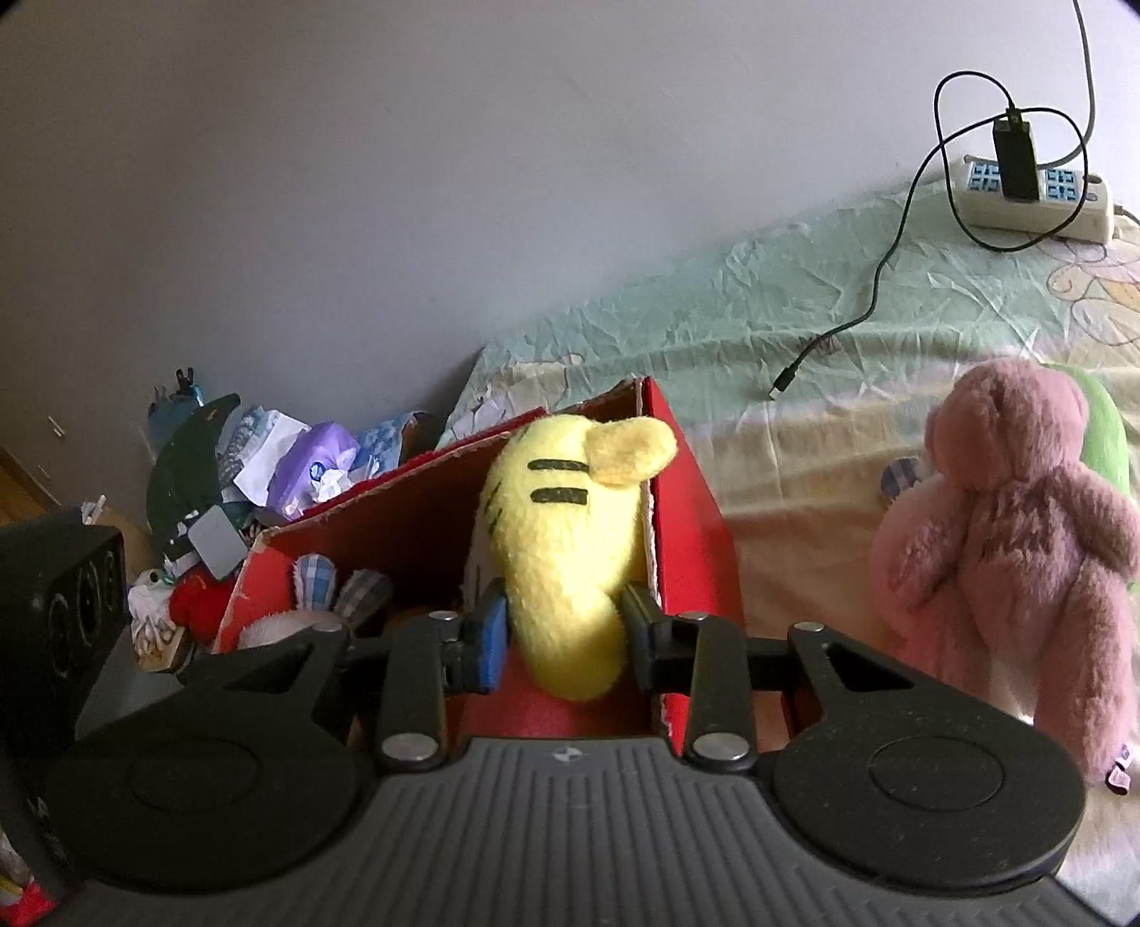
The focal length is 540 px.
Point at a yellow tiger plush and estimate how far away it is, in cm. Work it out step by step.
Position in the image: (560, 500)
Edges: (488, 529), (645, 567)
Apparent span = sqrt((645 - 488)^2 + (567 - 529)^2) = 162 px
Physical span: about 4.9 cm
Distance = focal length * physical span / apparent span = 540 * 4.9 / 162 = 16.3 cm
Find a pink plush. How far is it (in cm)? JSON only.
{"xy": [1011, 558], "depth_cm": 11.8}
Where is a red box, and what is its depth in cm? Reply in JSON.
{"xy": [405, 523], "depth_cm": 29.6}
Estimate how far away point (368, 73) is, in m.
0.430
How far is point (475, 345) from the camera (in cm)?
69.0
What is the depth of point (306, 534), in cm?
31.9
